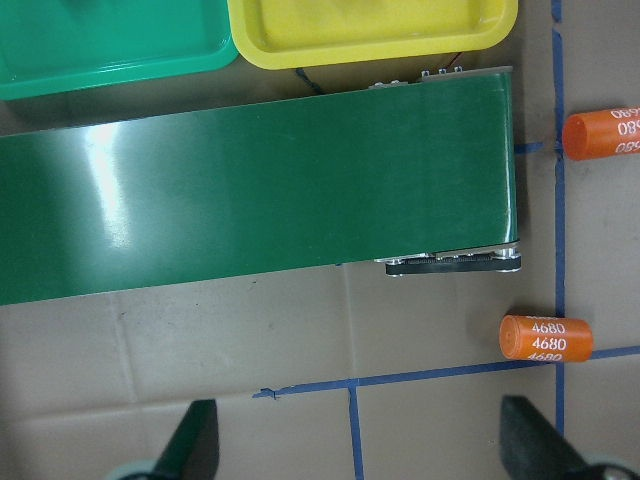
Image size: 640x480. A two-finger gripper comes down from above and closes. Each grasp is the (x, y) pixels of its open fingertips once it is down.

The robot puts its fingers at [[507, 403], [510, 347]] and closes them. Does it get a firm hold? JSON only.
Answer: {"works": false, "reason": "finger_hits_object"}

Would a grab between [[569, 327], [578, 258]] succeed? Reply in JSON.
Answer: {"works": false, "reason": "finger_hits_object"}

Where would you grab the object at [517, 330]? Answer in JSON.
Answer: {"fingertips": [[537, 370], [546, 296]]}

